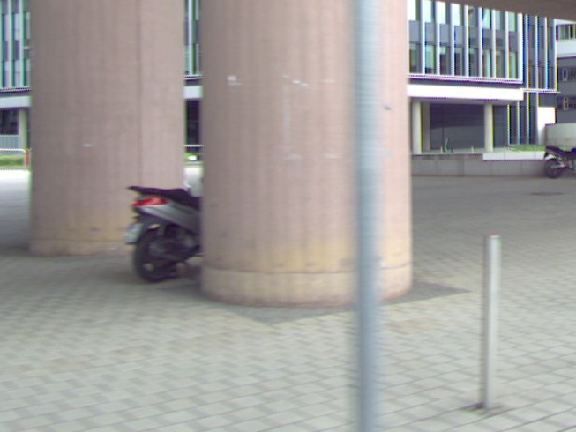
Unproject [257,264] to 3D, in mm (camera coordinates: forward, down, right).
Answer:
(7796, 388, -245)

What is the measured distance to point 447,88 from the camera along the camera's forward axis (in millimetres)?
71099

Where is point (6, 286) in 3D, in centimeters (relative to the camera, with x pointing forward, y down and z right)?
(924, 63, -267)

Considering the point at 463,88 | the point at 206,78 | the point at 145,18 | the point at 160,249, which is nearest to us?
the point at 206,78

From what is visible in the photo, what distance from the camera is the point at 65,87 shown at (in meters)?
11.6

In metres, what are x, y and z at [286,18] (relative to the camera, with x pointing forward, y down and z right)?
(7.55, -1.63, -0.01)

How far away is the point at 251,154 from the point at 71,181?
4.59 meters

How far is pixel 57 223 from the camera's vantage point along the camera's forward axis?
11795 mm

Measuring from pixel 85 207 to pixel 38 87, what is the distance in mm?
1620

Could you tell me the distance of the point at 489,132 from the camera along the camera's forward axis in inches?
2966

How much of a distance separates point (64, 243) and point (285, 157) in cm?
500

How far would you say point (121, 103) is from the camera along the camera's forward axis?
1164 centimetres

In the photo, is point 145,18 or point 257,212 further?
point 145,18

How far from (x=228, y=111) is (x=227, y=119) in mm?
72

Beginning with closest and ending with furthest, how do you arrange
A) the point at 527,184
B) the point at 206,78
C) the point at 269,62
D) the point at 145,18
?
the point at 269,62 → the point at 206,78 → the point at 145,18 → the point at 527,184

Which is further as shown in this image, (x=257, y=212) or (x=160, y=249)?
(x=160, y=249)

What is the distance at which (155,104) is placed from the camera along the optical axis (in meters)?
11.9

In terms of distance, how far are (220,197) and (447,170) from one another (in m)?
20.8

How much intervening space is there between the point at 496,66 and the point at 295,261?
69.7 meters

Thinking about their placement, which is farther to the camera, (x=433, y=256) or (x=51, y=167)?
(x=51, y=167)

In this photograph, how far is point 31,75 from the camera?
39.0ft

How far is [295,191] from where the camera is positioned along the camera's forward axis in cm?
765

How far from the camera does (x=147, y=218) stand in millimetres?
9078
